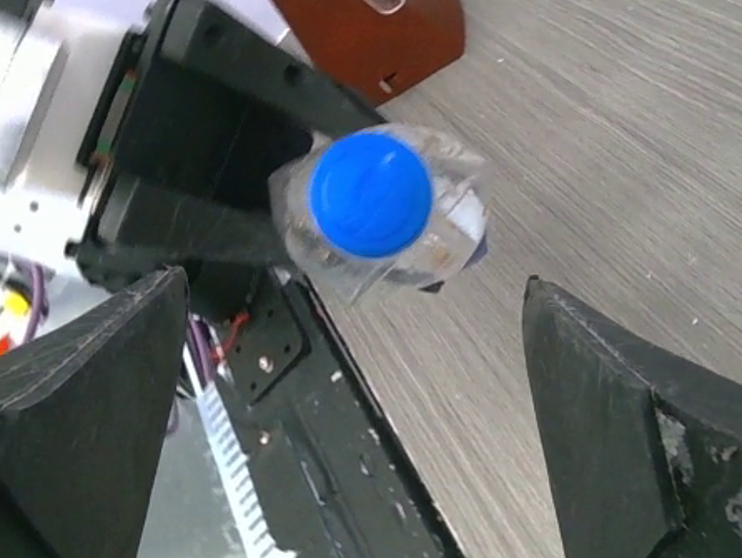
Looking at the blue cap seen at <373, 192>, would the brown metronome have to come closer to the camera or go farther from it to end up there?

closer

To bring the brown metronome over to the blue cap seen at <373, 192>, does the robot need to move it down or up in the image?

down

